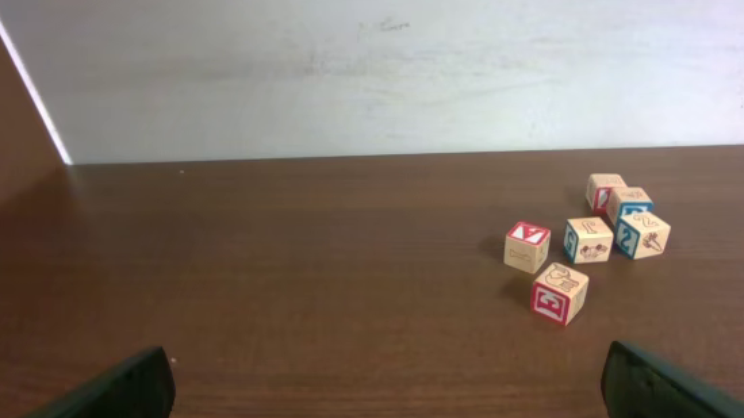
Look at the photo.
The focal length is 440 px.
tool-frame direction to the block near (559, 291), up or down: down
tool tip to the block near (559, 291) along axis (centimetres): 19
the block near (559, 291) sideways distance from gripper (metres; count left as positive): -0.12
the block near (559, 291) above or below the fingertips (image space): above
